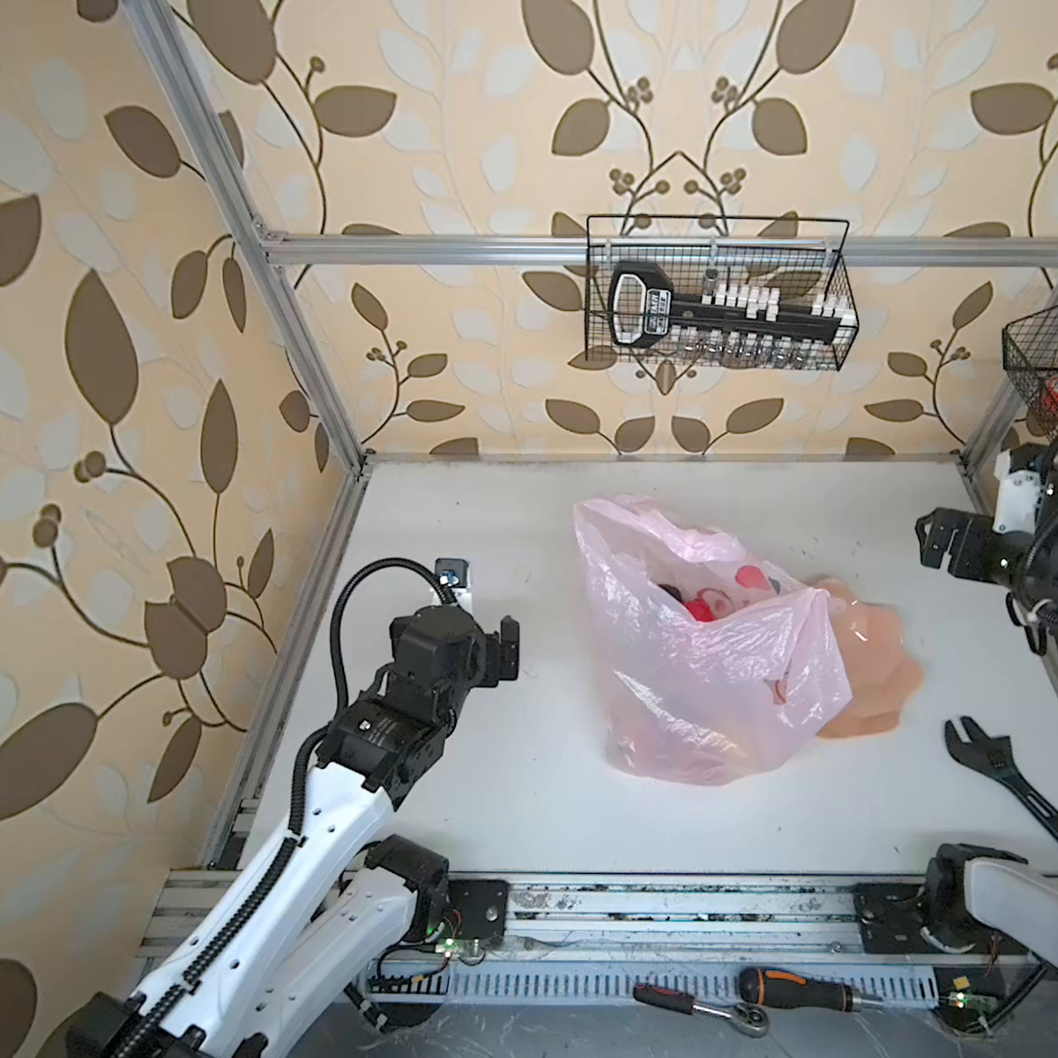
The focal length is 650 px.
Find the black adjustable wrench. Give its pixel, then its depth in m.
(976, 752), 0.872 m
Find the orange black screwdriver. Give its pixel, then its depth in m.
(760, 984), 0.686 m
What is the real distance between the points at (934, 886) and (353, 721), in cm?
61.0
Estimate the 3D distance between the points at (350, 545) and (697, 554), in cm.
68.9
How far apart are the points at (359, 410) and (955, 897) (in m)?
1.139
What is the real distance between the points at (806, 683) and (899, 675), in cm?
29.0
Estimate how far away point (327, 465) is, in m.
1.191
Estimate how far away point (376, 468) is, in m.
1.238
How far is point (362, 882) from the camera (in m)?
0.632
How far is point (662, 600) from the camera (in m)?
0.734
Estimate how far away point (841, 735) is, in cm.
84.2
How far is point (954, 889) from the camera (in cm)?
67.1
